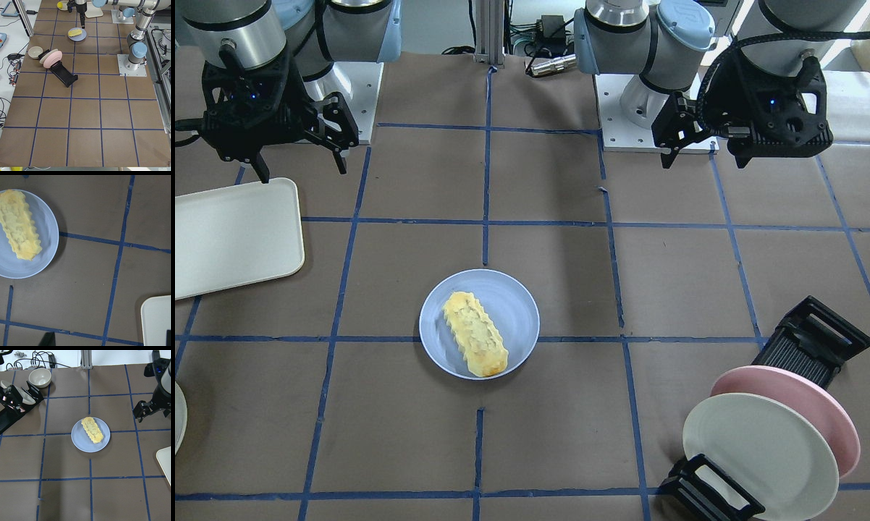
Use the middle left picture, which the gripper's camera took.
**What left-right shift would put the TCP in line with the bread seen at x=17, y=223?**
7.0 inches to the left.

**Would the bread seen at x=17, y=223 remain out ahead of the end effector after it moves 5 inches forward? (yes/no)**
Yes.

